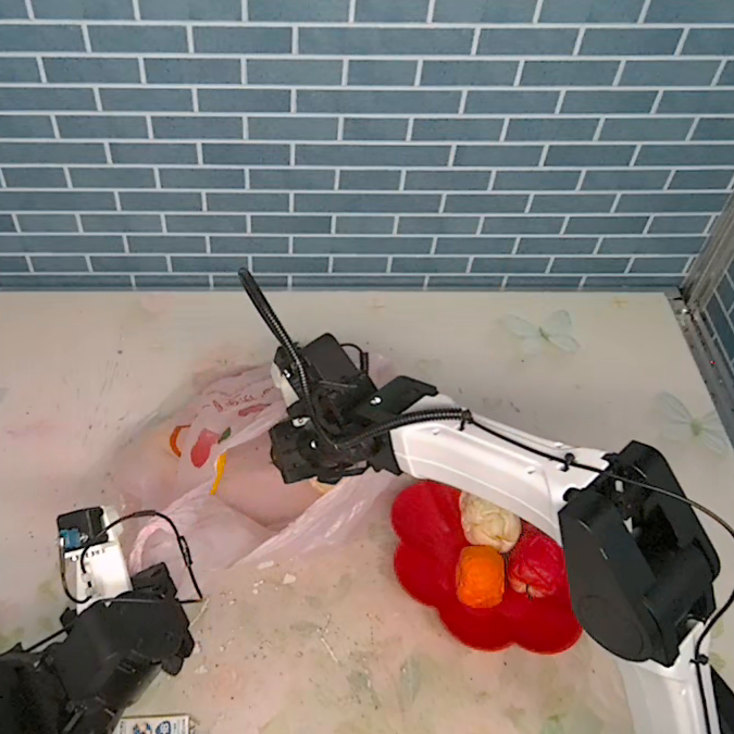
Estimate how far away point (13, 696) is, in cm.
53.8
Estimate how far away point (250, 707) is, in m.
0.85
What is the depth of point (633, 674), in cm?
57.5
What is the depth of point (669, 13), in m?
0.93
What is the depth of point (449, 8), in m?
0.93
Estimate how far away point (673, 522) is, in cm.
55.8
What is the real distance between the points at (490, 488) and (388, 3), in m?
0.59
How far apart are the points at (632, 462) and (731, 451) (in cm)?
61.6
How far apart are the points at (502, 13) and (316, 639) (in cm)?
74.9
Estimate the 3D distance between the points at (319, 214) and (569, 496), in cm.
69.8
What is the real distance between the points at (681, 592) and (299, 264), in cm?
78.9
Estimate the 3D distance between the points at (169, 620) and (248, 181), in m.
0.70
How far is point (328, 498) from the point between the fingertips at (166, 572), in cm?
17.8
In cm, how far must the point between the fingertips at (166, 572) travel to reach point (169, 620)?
19.0
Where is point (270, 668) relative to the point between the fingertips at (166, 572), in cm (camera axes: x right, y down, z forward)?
9.6, 13.4, 11.3
